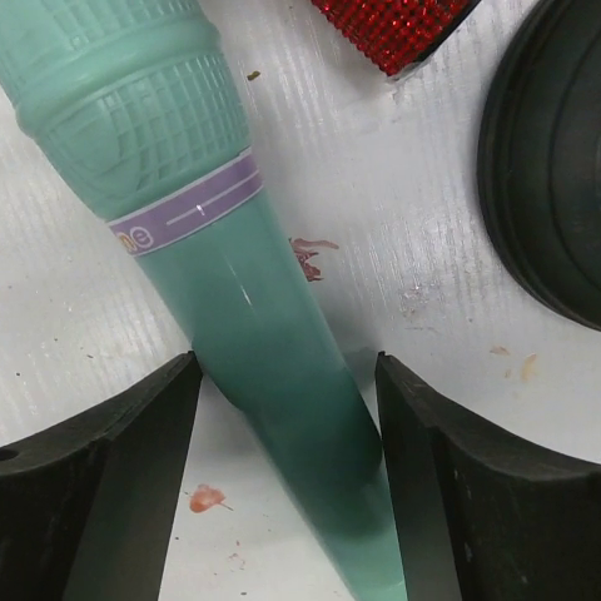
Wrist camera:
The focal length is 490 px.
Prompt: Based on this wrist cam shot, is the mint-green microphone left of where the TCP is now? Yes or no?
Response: Yes.

